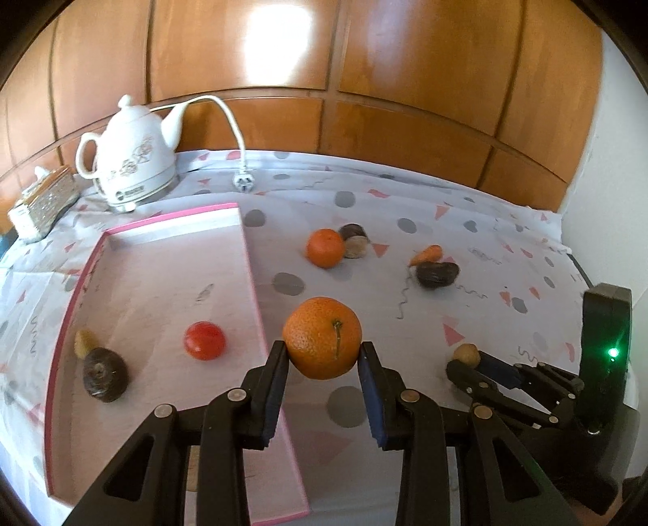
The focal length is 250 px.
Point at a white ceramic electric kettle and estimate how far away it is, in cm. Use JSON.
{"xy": [138, 143], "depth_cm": 25.5}
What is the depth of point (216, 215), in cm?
26.6
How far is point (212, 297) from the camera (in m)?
0.20
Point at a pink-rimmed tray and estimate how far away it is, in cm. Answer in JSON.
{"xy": [154, 276], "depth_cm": 21.2}
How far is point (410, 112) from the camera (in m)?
0.38
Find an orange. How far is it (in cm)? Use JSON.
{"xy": [322, 333], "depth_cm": 10.6}
